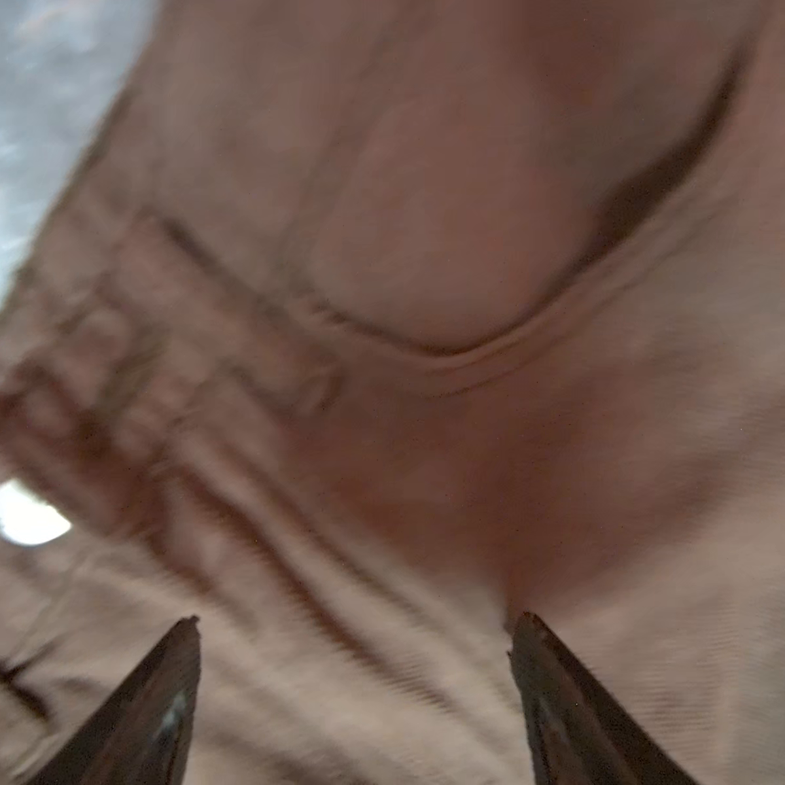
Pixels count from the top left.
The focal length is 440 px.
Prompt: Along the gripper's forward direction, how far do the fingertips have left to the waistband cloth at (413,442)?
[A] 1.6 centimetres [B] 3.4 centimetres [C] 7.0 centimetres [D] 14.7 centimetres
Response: B

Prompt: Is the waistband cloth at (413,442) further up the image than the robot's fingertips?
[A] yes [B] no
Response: A

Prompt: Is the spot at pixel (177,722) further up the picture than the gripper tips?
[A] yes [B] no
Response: B

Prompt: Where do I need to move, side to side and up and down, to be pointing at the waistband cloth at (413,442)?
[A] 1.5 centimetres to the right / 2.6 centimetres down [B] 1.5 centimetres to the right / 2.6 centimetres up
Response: B

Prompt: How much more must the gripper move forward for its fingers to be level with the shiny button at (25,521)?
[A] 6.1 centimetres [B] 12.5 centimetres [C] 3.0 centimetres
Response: C

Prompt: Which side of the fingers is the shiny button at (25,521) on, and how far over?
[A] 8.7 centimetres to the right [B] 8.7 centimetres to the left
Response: B

